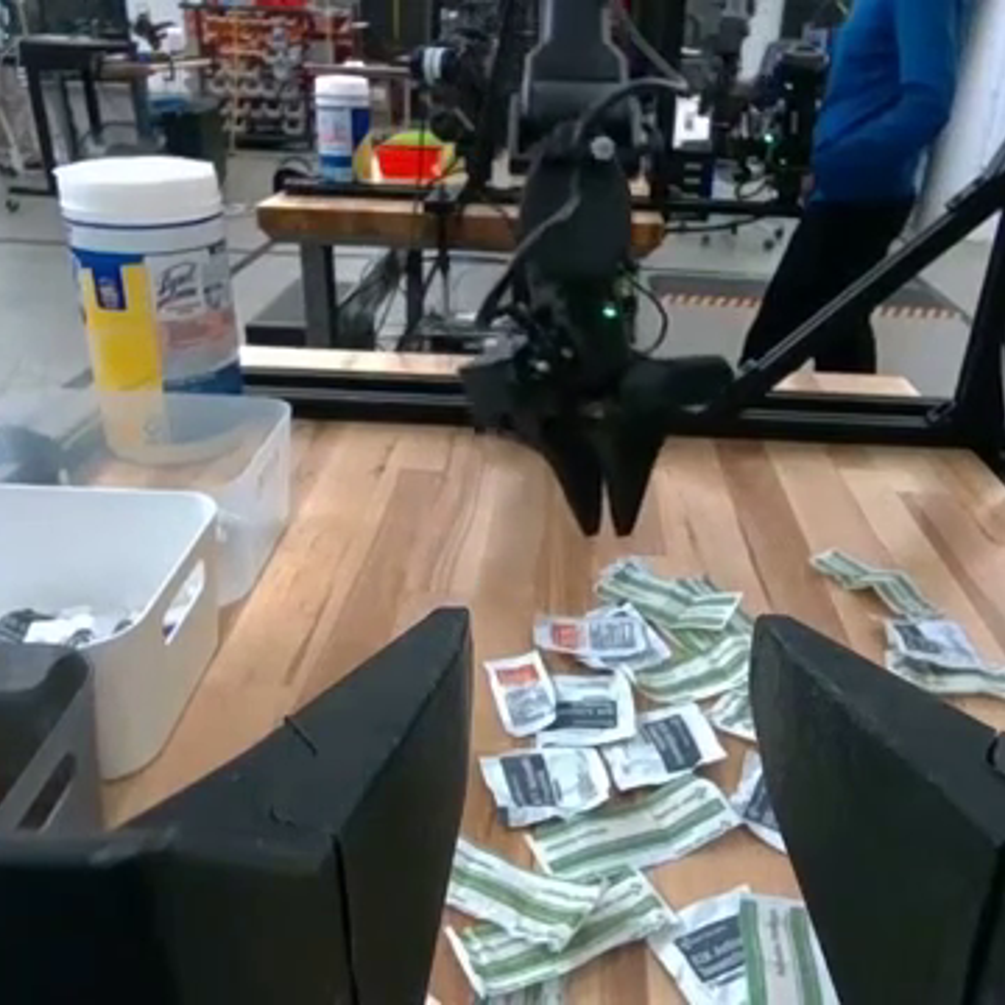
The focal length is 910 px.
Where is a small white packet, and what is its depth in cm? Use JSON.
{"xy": [593, 699], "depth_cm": 46.3}
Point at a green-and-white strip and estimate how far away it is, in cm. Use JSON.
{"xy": [632, 836], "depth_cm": 38.7}
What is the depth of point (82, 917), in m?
0.035
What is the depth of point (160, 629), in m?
0.401
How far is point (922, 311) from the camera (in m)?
3.698
